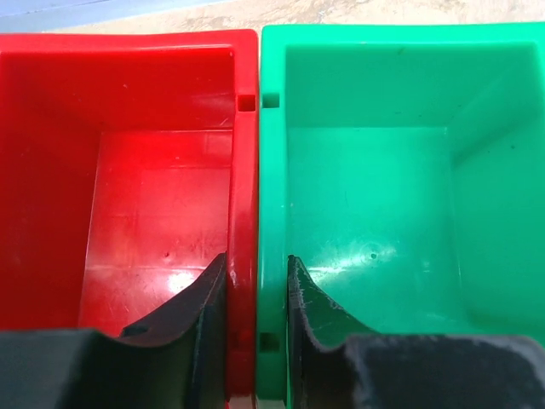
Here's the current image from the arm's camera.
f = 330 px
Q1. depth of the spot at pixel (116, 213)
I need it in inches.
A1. ~8.0 in.

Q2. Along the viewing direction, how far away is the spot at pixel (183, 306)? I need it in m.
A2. ~0.089 m.

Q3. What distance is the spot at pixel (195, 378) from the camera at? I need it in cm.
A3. ~7.1 cm.

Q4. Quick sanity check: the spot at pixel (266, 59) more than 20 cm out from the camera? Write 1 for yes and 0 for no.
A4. 0

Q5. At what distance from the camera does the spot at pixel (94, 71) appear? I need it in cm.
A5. ~15.7 cm.

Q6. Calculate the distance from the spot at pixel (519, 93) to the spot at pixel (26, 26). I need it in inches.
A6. ~12.5 in.

